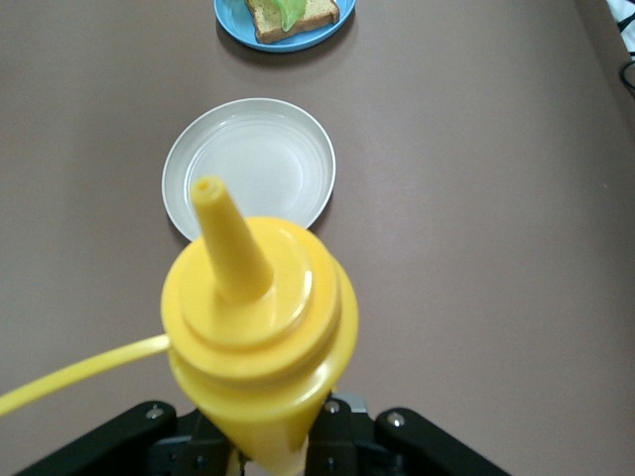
(1) Looking at this photo, what's the depth of the table at (456, 258)? Give it in millimeters. Tell me briefly.
Solution: Somewhere near 401 mm.
(2) Find the distance between the table at (456, 258) and the spot at (23, 428). Give it in millimeters. Tell me briefly.
Solution: Looks like 472 mm.
(3) Length of the straight line joining the spot at (19, 227) and the spot at (556, 61)? Give it in millimeters. Tell me briefly.
Solution: Roughly 686 mm in a straight line.
(4) Find the depth of the spot at (434, 134). Give it in millimeters. Tell me briefly.
Solution: Maybe 452 mm.
